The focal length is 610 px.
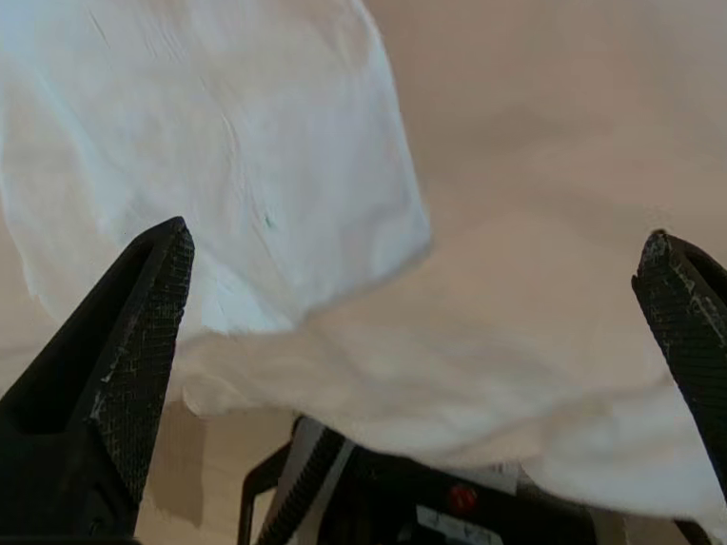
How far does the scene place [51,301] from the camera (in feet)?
1.030

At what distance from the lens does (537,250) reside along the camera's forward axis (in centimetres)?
22.8

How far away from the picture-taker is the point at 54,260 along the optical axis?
30.0 cm

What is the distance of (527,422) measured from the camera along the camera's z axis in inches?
10.80

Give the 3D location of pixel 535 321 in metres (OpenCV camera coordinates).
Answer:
(0.066, 0.019, 0.238)

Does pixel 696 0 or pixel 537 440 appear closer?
pixel 696 0

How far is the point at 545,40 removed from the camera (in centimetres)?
21.1

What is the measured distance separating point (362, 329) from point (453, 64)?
12.3 centimetres

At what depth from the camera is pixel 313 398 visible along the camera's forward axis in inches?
13.80

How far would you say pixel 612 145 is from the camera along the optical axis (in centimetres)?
20.7

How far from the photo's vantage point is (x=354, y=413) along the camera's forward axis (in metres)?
0.344

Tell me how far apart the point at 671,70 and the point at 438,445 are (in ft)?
0.696

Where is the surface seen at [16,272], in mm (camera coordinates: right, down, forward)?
(-182, 0, 326)

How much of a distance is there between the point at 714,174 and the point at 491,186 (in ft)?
0.237

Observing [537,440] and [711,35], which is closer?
[711,35]

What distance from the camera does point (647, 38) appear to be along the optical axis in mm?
199

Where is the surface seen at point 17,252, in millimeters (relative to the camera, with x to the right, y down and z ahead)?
(-177, -10, 317)

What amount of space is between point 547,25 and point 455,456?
0.714 feet

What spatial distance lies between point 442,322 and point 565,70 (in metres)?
0.109

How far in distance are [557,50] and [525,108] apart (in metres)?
0.021
